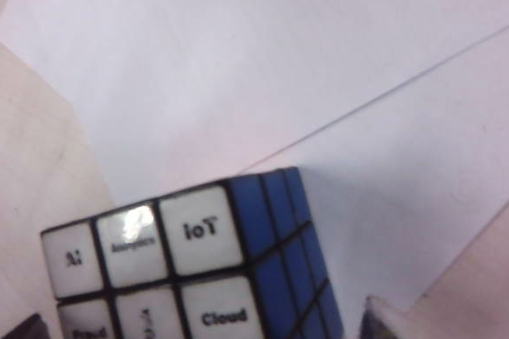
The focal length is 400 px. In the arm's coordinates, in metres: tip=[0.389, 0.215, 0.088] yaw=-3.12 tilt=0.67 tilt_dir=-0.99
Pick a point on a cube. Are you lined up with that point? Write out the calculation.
Cube: pixel (192, 292)
Spot straight below the gripper: (202, 319)
Gap right in the image ≈ 0.002 m
Gap up in the image ≈ 0.010 m
Image right, in the arm's axes = (cos(yaw), sin(yaw)) = (cos(-3.12), sin(-3.12)) = (-1.000, -0.022)
Image up, in the arm's axes = (-sin(yaw), cos(yaw)) = (0.022, -1.000)
Move = gap right * image right + gap up * image up = 0.002 * (-1.000, -0.022) + 0.010 * (0.022, -1.000) = (-0.002, -0.010) m
Goal = tip + move = (0.389, 0.215) + (-0.002, -0.010) = (0.387, 0.205) m
Length of the move = sqrt((-0.002)^2 + (-0.010)^2) = 0.010 m
Lined up (within 0.02 m)? 0.010 < 0.02, so yes
